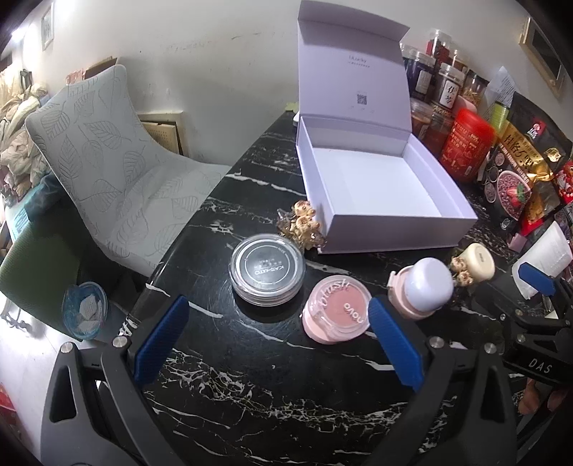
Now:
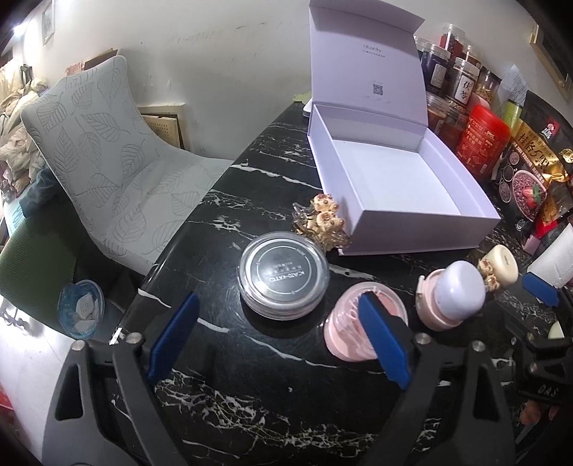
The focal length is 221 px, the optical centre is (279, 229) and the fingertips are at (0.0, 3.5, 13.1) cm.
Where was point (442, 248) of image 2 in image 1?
[419, 247]
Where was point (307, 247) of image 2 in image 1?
[287, 246]
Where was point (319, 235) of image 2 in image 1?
[299, 236]
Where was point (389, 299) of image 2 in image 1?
[357, 290]
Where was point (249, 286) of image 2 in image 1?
[239, 279]
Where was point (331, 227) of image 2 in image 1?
[308, 229]
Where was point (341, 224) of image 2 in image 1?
[316, 227]
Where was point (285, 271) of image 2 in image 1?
[268, 266]
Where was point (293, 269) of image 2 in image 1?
[275, 264]
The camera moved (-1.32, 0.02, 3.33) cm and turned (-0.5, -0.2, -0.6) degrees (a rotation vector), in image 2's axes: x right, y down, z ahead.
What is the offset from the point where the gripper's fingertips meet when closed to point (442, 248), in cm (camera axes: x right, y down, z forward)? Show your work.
In image 1: (419, 247)
Lens distortion: too large to triangulate
Depth ~ 20.2 cm
Right of the camera ~ 18.7 cm
Down from the camera ~ 2.1 cm
Offset = (right, down, depth) - fingertips = (18.7, 2.1, 20.2) - (0.0, 3.5, 13.1) = (18.7, -1.4, 7.1) cm
Would the fingertips close on that exact spot? no
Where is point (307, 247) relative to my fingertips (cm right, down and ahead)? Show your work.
In image 1: (287, 246)
Lens distortion: small
Without the rotation = (287, 246) rotated by (0.5, 0.2, 0.6) degrees = (288, 244)
Shift in x = 288 - 307 = -19 px
Pixels from centre = 288 - 279 = 9 px
Depth = (focal length * move right - pixels from centre * move ahead) / shift = (221 * (-1.32) - 9 * 3.33) / (-19) = (-291.72 - 29.97) / (-19) = -321.69 / (-19) = 16.9 cm
Right of the camera = (x - centre x) * depth / focal length = (307 - 279) * 16.9 / 221 = 2.1 cm
Down from the camera = (y - centre y) * depth / focal length = (247 - 229) * 16.9 / 221 = 1.4 cm
Offset = (right, down, depth) - fingertips = (2.1, 1.4, 16.9) - (0.0, 3.5, 13.1) = (2.1, -2.1, 3.8) cm
Would the fingertips close on that exact spot? no
